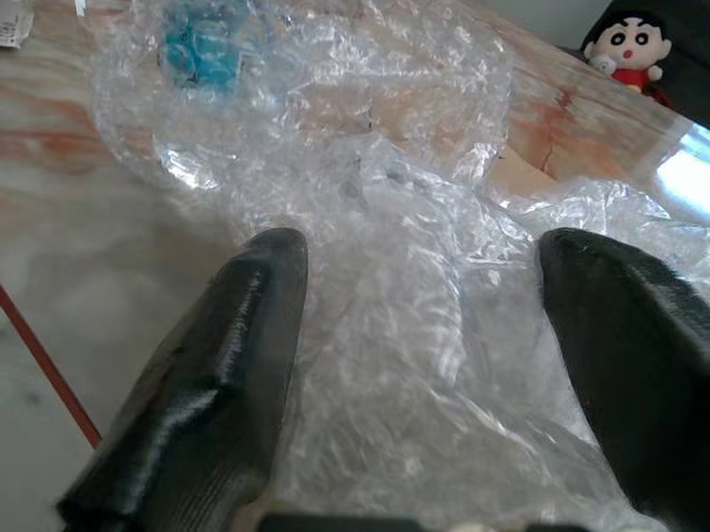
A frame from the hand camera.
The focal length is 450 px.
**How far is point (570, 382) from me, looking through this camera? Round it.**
roughly 9 centimeters

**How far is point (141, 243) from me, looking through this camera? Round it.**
roughly 15 centimeters

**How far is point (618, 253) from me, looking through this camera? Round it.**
roughly 7 centimeters

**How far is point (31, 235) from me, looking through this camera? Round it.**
roughly 14 centimeters

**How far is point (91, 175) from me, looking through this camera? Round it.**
roughly 17 centimeters

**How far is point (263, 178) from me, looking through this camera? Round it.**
roughly 12 centimeters

